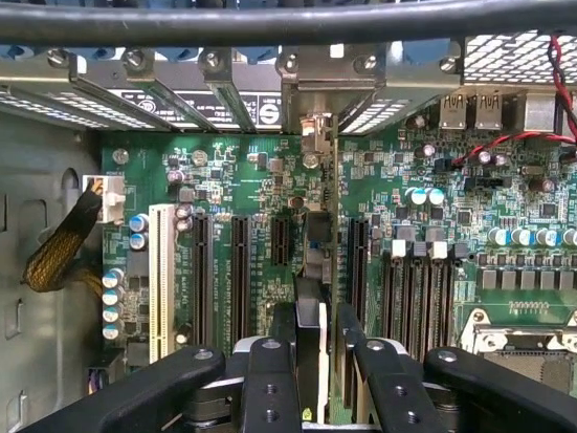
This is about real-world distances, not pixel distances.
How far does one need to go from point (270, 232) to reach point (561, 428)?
15.8 cm

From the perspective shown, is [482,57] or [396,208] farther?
[396,208]

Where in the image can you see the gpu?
[311,300]

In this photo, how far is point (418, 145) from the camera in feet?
0.715

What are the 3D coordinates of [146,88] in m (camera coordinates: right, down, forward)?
(-0.041, -0.037, 0.117)

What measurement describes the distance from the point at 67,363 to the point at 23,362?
3.6 cm

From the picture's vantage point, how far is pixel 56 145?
0.186 meters

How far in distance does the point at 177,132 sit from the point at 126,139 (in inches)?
1.08

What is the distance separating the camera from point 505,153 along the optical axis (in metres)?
0.218

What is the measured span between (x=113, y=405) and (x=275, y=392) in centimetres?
3.3

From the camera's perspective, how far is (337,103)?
0.124 meters

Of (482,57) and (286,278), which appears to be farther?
(286,278)

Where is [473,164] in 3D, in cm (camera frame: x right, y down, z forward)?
(9.7, -2.8, 21.7)

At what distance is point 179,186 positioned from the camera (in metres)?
0.218

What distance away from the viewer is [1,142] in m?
0.149

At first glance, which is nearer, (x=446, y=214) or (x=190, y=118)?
(x=190, y=118)

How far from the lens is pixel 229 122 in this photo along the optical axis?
0.195 metres

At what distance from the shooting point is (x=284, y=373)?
9.7 cm
